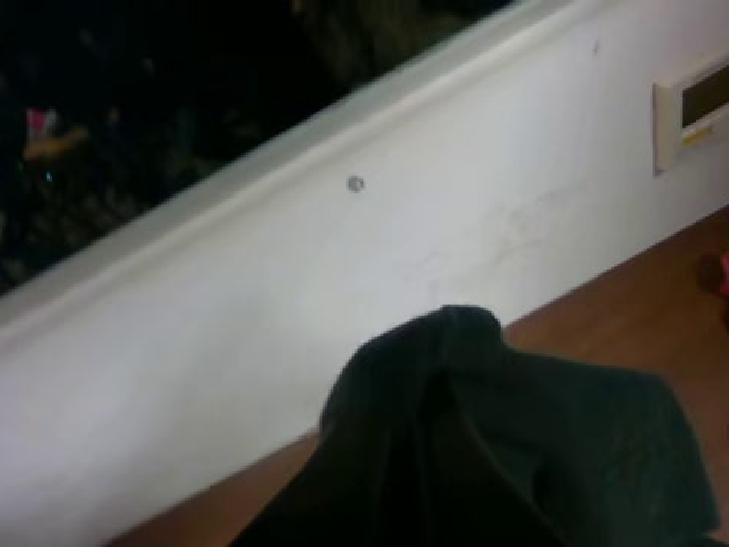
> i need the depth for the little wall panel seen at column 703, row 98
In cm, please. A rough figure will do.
about 55 centimetres
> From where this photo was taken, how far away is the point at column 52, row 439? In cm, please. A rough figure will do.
about 60 centimetres
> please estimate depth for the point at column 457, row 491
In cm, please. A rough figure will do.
about 5 centimetres
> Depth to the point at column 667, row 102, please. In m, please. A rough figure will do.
about 0.54 metres
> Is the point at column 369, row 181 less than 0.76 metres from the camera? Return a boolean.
true
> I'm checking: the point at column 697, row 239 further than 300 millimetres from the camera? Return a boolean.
true
